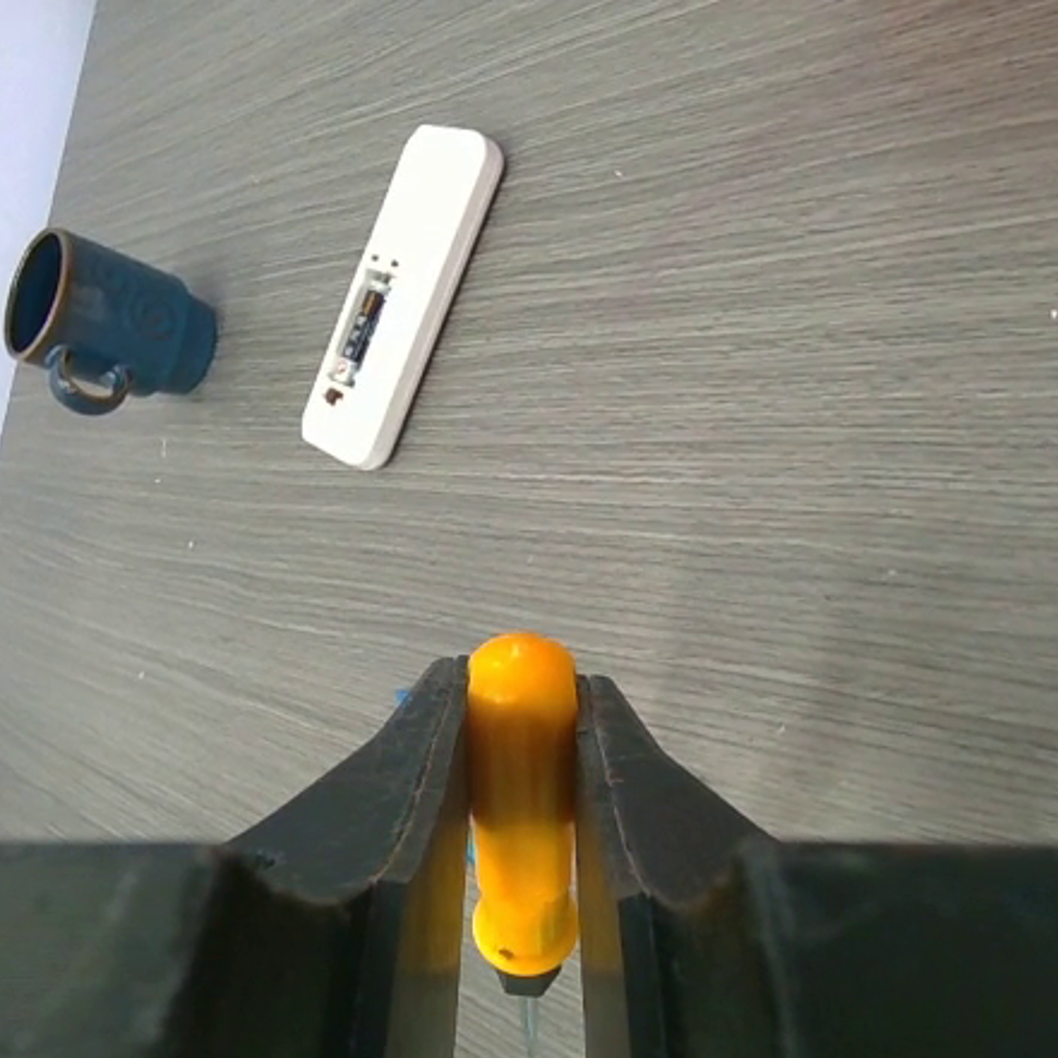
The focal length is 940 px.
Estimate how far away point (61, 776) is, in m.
0.51
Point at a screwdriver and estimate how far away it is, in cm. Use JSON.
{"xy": [524, 701], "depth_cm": 12.7}
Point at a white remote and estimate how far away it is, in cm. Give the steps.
Location: (449, 169)
Endpoints: (336, 457), (464, 131)
Size in pixels = √((464 - 336)² + (457 - 131)²) = 350 px
Actual size ≈ 12.9 cm
Distance from the camera = focal length · actual size / size in pixels = 940 · 12.9 / 350 = 34.6 cm
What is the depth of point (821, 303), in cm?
25.7
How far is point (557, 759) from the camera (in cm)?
13.2
